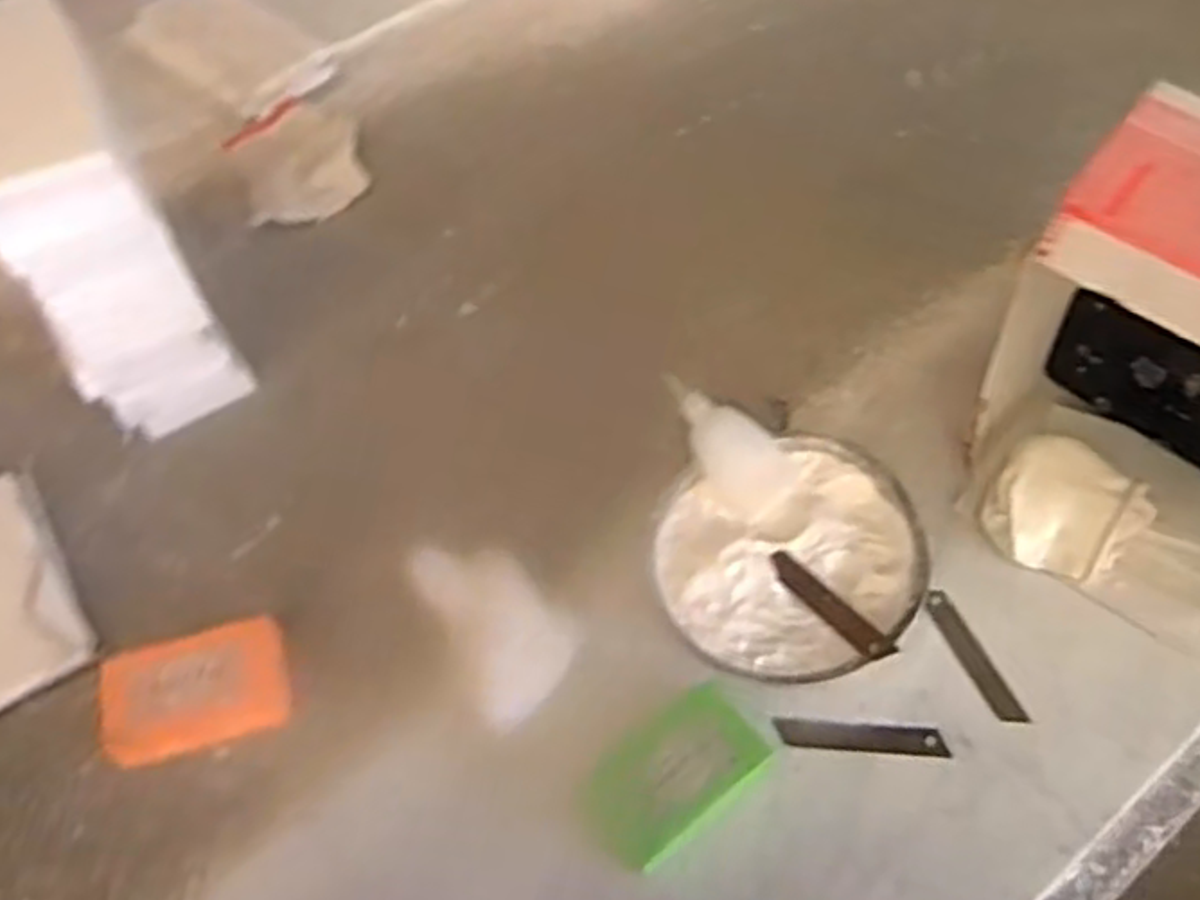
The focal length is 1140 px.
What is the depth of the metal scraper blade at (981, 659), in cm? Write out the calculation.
Opposite edges: (929, 591), (1018, 724)
Actual size: about 9.6 cm
Size in pixels = sqrt((1018 - 929)^2 + (724 - 591)^2) = 160 px
Distance from the camera = focal length * actual size / size in pixels = 1140 * 9.6 / 160 = 68.4 cm
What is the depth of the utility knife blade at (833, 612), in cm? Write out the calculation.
Opposite edges: (769, 556), (893, 654)
Actual size: about 9.0 cm
Size in pixels = sqrt((893 - 769)^2 + (654 - 556)^2) = 158 px
Distance from the camera = focal length * actual size / size in pixels = 1140 * 9.0 / 158 = 64.9 cm
